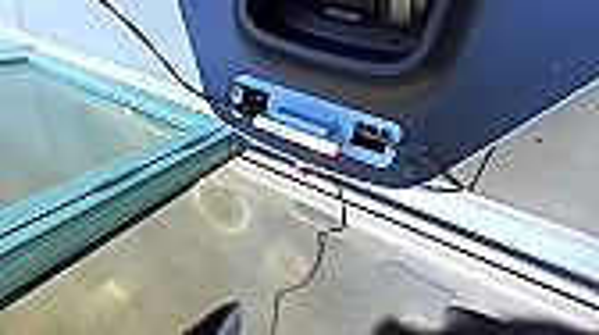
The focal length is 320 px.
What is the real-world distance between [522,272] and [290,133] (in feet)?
1.677

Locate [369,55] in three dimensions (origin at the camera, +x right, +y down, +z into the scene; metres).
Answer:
(0.075, -0.120, 0.344)

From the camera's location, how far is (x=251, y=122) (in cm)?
43.4

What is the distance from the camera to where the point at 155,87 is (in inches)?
40.32

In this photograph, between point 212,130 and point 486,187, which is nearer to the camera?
point 486,187

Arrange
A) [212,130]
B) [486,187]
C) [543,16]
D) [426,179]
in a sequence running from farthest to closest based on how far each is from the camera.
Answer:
[212,130] → [486,187] → [426,179] → [543,16]

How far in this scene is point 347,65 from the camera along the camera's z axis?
341mm

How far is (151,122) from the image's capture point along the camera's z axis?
3.240 ft

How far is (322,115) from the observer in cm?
38.8

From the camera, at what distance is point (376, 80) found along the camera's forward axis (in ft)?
1.138

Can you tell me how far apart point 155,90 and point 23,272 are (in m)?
0.663

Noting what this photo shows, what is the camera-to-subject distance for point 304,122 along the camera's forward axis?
384 millimetres

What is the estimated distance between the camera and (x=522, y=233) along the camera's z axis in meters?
0.578

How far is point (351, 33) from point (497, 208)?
0.441m

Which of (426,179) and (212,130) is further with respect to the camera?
(212,130)

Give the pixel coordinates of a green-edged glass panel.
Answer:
[80,151]

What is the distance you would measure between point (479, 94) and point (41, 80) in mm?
1430

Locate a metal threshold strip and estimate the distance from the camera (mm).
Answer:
(429, 222), 663 mm

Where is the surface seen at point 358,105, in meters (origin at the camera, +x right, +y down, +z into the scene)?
(0.068, -0.071, 0.367)
